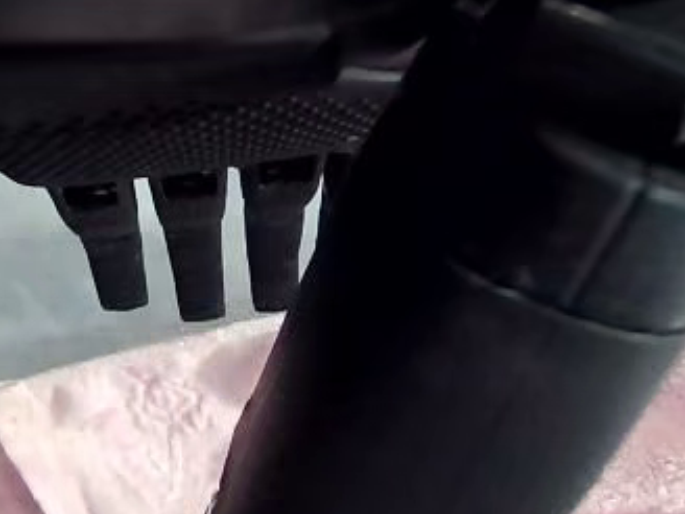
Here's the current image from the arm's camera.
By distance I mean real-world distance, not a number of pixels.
Compute the norm of the vector from the point at (134,398) to the point at (663,429). About 170 mm.
I'm wondering how far the point at (266,446) is from the point at (17,460). About 200 mm.
Distance between the point at (679,441) and the point at (145,166) please About 180 mm.
Check whether the distance from the camera to the point at (134,398) is below 100 mm. True or false? False.
Can you tell how far the point at (17,460) is from the camera? About 215 mm.
Let me know the depth of the point at (663,429). About 195 mm.
